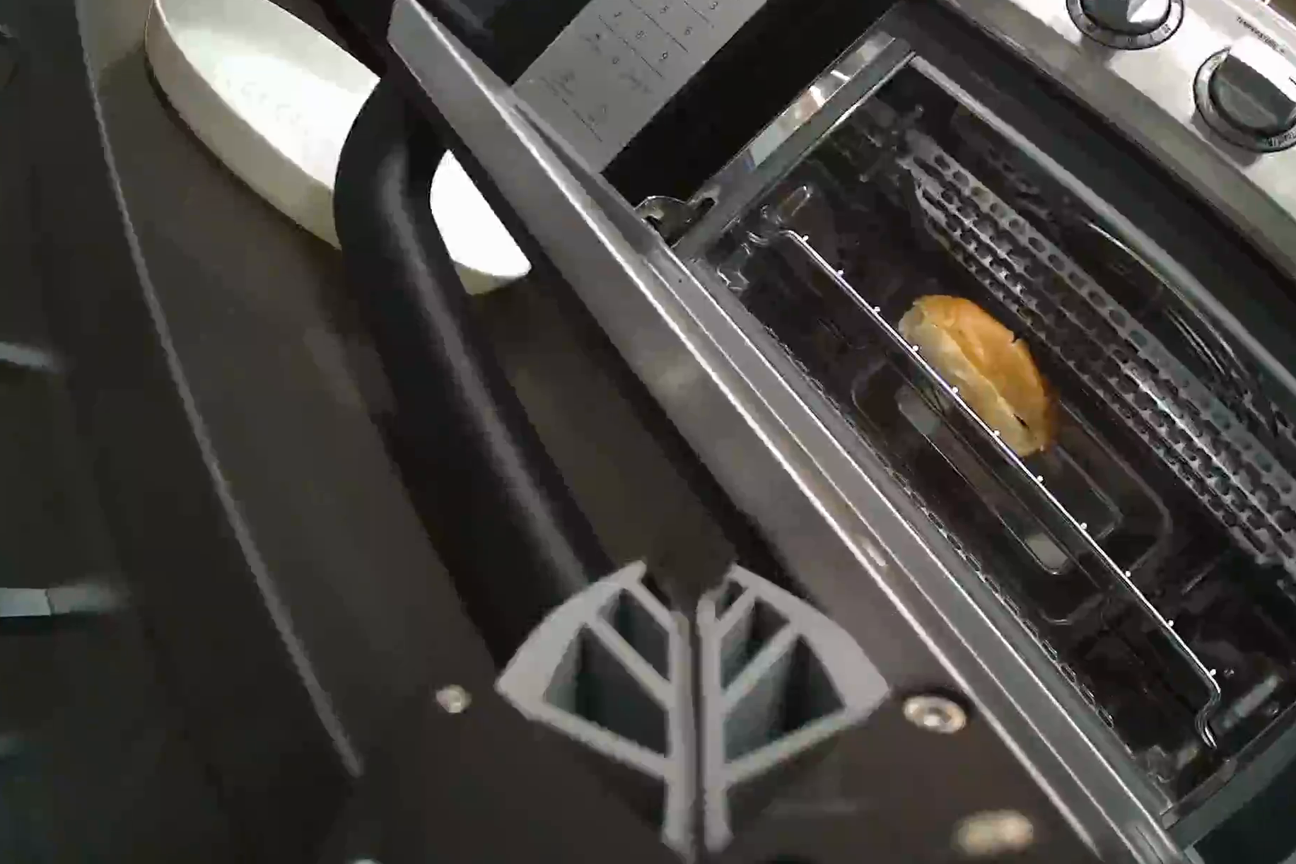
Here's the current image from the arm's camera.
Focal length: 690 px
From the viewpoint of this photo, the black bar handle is 16.7 cm away.
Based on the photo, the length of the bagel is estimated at 9.7 cm.
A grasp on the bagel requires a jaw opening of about 3.9 cm.
